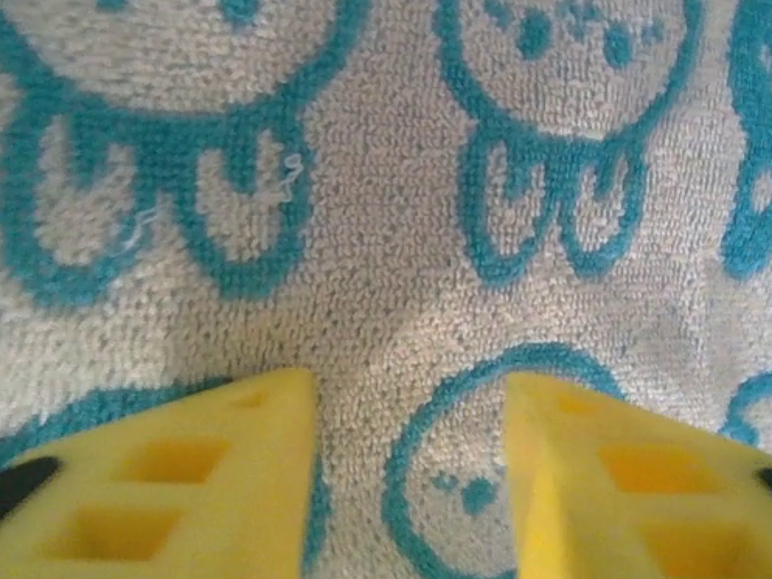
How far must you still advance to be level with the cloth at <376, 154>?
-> 0.8 in
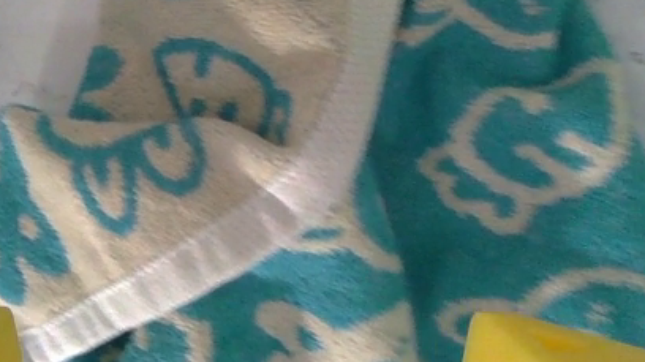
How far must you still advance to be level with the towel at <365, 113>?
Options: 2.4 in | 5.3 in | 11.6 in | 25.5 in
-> 2.4 in
